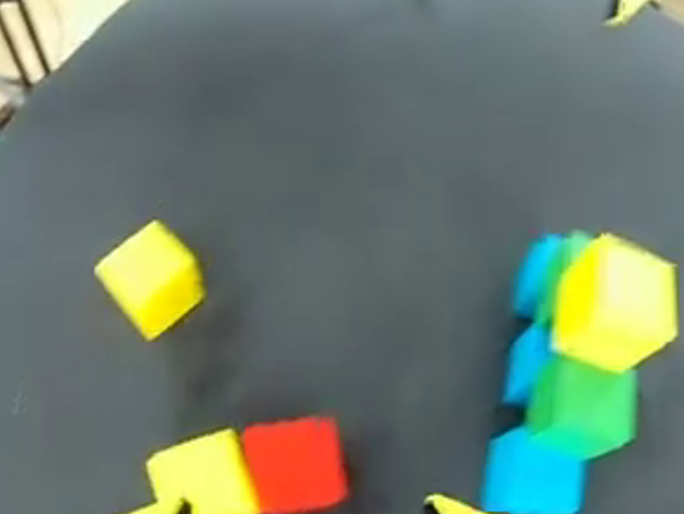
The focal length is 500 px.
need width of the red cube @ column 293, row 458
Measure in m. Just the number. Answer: 0.031
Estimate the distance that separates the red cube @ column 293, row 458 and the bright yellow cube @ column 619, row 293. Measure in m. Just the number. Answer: 0.118
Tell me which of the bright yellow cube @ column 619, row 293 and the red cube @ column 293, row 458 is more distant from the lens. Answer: red cube
